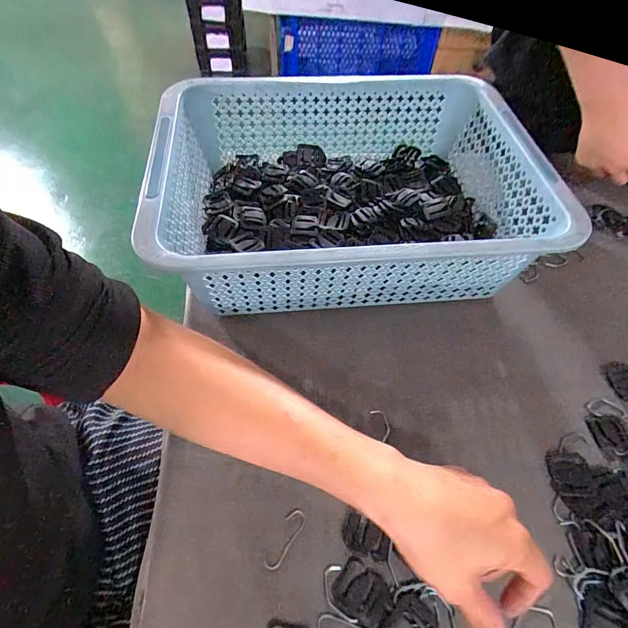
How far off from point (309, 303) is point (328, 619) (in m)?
0.258

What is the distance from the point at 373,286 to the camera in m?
0.374

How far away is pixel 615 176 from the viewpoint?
46.6 cm

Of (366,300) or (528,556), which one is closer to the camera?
(528,556)

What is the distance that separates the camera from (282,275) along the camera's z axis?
1.086ft

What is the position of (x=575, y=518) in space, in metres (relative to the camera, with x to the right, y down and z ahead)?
(0.211, 0.164, 0.306)

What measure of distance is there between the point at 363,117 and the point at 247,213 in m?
0.200

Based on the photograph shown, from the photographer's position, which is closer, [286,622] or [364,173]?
[286,622]

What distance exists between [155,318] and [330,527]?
0.210 metres

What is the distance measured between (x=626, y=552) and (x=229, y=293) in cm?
37.6

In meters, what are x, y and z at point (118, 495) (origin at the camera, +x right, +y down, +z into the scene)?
(-0.201, 0.187, 0.392)

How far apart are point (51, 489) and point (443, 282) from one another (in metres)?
0.431

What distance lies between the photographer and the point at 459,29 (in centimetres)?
188.2

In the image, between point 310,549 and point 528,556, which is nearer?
point 528,556

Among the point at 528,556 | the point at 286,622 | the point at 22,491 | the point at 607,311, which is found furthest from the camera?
the point at 607,311

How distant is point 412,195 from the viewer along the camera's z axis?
0.473 m

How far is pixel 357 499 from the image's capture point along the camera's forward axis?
0.233m

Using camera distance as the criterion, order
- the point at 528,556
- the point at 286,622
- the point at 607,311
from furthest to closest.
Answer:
the point at 607,311 > the point at 286,622 > the point at 528,556

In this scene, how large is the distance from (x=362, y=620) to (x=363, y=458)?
0.419 feet

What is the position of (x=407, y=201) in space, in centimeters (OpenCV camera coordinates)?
(11.5, -13.8, 46.7)

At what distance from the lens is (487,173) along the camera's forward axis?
17.51 inches

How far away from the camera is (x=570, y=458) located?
1.097 feet

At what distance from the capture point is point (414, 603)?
0.273 meters
